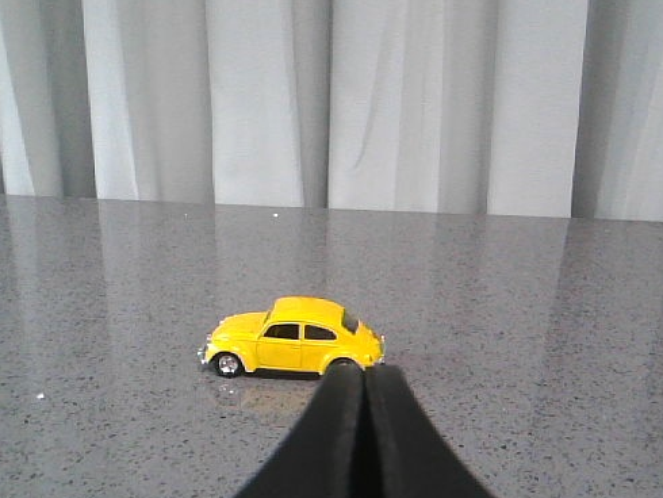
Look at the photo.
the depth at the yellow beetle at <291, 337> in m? 0.391
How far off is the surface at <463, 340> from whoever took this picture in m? 0.451
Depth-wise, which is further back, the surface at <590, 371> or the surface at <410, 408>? surface at <590, 371>
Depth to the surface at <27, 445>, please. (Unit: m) 0.331
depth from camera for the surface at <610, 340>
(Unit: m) 0.455
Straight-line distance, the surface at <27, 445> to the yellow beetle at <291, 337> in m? 0.143
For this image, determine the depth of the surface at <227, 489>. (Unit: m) 0.303
